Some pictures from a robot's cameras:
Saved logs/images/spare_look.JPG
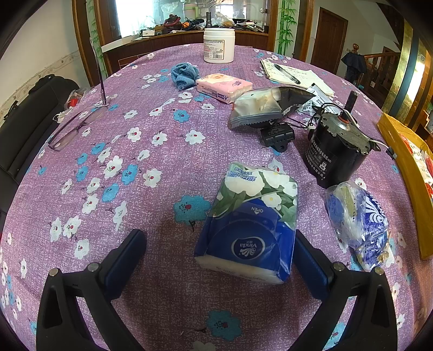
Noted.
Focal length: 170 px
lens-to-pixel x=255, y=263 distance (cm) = 8
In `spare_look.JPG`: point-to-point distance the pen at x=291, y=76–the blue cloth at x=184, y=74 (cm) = 26
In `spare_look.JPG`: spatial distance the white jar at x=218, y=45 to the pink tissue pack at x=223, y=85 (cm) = 25
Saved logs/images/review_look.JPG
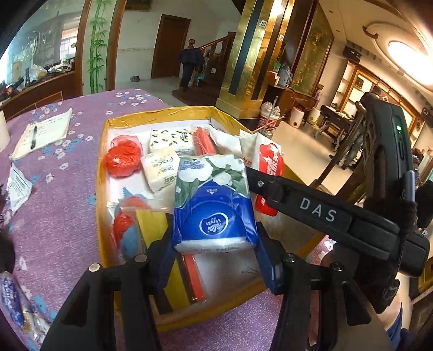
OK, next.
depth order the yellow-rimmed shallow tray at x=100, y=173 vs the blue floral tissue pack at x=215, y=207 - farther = yellow-rimmed shallow tray
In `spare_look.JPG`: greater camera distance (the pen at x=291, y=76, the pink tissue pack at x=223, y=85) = pen
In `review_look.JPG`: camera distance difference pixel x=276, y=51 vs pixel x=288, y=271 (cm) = 145
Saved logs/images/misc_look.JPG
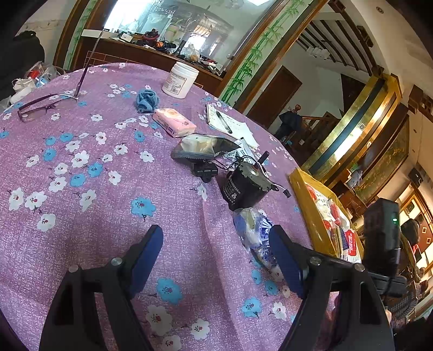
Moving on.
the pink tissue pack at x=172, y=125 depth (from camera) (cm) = 28
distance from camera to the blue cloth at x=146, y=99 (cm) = 28
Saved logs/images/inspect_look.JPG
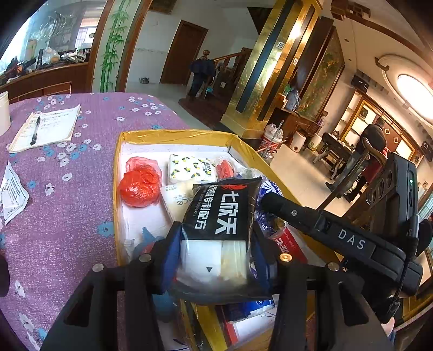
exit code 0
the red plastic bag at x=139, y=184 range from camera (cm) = 18
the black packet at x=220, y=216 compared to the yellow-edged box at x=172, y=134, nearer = black packet
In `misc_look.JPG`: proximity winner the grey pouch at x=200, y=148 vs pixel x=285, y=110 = grey pouch at x=200, y=148
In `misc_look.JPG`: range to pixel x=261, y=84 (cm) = 115
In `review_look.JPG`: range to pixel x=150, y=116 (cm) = 28
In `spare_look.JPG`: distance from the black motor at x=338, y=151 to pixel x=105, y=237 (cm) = 20
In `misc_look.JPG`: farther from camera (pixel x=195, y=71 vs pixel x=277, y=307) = pixel x=195, y=71
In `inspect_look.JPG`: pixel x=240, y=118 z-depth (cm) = 199
